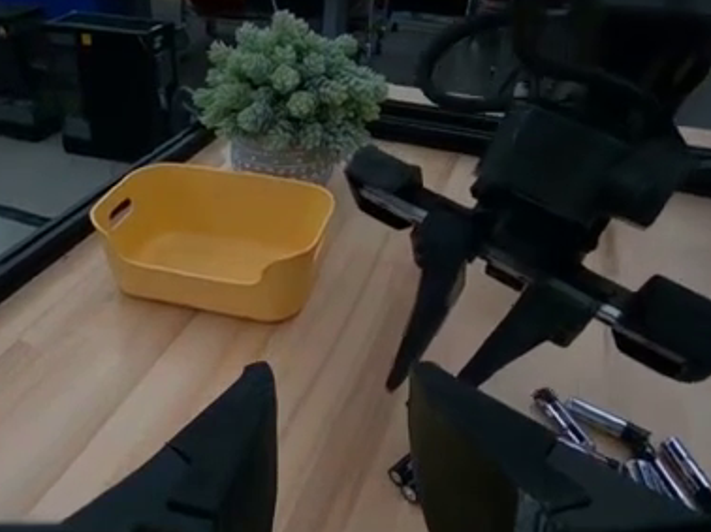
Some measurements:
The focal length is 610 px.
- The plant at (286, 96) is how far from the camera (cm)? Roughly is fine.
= 46
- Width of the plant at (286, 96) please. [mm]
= 98
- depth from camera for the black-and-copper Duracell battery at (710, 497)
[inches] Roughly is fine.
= 11
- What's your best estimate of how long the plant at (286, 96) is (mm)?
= 141
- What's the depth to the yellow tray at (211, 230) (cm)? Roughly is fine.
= 48
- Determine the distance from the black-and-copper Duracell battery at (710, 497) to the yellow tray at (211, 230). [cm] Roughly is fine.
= 35
